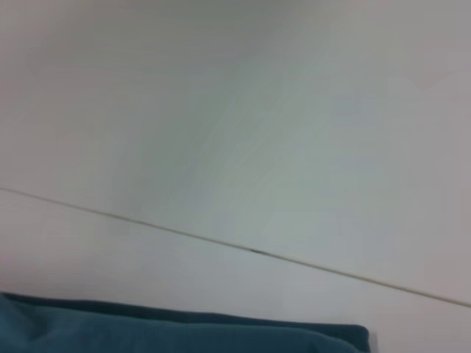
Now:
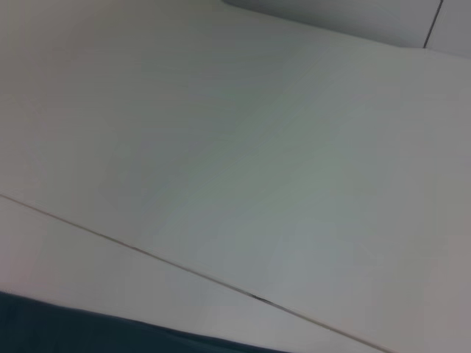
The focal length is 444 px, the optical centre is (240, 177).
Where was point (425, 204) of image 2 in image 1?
[416, 140]
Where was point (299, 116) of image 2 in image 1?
[287, 74]
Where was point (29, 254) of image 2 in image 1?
[43, 240]
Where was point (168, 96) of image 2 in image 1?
[158, 76]
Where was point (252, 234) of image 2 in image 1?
[247, 193]
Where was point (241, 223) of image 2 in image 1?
[236, 185]
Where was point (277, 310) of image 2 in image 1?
[275, 259]
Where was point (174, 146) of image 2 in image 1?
[167, 123]
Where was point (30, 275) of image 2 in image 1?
[46, 259]
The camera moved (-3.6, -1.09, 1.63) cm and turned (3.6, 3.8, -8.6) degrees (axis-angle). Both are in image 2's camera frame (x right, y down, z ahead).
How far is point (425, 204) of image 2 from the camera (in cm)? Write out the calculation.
Match in image 1: (416, 140)
Lens distortion: small
Without the rotation = (416, 140) rotated by (-3.6, -3.8, 8.6) degrees = (384, 192)
Disparity in x = 384 − 425 = -41 px
Pixels from centre = 384 − 240 = 144 px
Depth = (focal length × move right − pixels from centre × move ahead) / disparity = (444 × (-3.6) − 144 × 1.63) / (-41) = (-1598.4 − 234.72) / (-41) = -1833.12 / (-41) = 44.7 cm
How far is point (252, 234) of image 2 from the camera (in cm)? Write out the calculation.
Match in image 1: (247, 193)
Lens distortion: small
Without the rotation = (247, 193) rotated by (-3.6, -3.8, 8.6) degrees = (213, 220)
Disparity in x = 213 − 252 = -39 px
Pixels from centre = 213 − 240 = -27 px
Depth = (focal length × move right − pixels from centre × move ahead) / disparity = (444 × (-3.6) − (-27) × 1.63) / (-39) = (-1598.4 − (-44.01)) / (-39) = -1554.39 / (-39) = 39.9 cm
